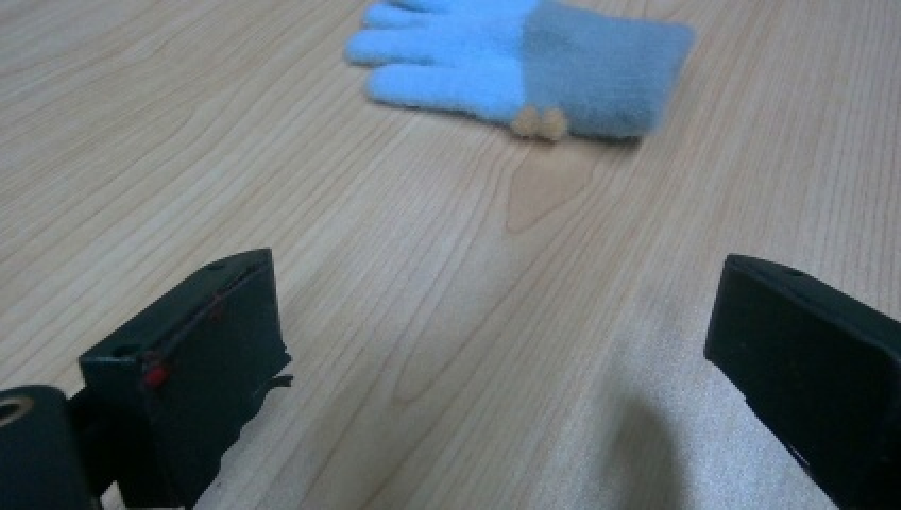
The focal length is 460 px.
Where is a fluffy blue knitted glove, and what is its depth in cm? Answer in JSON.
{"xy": [555, 69], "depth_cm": 15.8}
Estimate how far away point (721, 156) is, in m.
0.153
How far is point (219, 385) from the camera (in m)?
0.072
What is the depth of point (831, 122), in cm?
16.2
